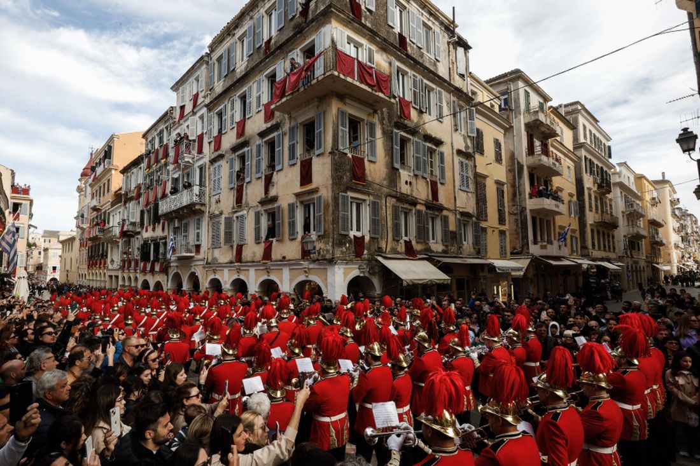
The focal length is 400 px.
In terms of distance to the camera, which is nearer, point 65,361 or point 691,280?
point 65,361

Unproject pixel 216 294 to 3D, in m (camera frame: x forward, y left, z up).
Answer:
(16.56, 5.52, -2.56)

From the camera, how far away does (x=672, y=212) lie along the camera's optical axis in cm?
7425

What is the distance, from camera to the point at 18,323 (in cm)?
879

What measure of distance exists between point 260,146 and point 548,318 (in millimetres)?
15960

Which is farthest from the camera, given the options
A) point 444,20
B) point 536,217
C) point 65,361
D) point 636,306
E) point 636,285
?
point 636,285

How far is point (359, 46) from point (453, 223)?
34.7ft

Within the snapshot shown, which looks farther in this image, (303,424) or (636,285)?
(636,285)

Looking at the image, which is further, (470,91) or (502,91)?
(502,91)

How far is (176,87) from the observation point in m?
30.7

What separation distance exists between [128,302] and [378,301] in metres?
9.47

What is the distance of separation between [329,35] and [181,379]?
1566 cm

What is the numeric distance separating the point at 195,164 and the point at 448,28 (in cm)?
1818

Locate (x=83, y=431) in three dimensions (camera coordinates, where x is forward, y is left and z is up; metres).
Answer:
(3.14, 2.10, -1.56)

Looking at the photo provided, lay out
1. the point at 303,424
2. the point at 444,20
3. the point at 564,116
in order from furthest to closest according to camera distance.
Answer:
the point at 564,116
the point at 444,20
the point at 303,424

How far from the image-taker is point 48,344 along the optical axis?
7.00 metres

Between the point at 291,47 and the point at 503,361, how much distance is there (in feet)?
62.1

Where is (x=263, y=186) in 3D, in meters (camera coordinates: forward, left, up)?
(20.27, 4.40, 2.36)

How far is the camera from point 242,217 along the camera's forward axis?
21641 mm

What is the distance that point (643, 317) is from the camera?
265 inches

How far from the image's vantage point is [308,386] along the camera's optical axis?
15.8 ft

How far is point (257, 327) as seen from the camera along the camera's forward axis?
1004cm

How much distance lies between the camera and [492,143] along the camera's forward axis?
2734 centimetres
